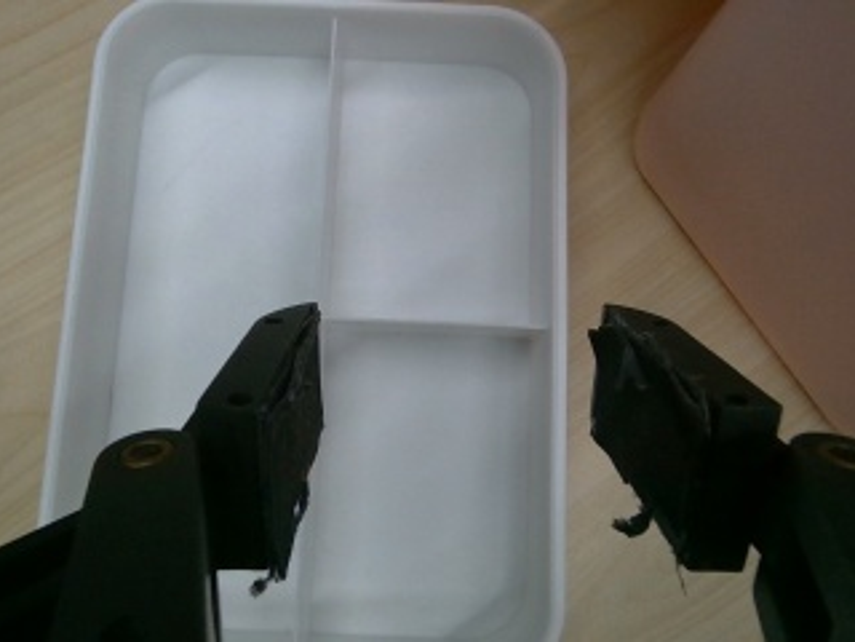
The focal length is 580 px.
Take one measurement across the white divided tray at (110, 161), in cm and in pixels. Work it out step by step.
Real span ≈ 15.8 cm
Opposite edges: (62, 321), (565, 321)
Span in pixels = 565 - 62 = 503 px
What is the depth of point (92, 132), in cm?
19.1
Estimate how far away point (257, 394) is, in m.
0.077
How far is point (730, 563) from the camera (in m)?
0.076
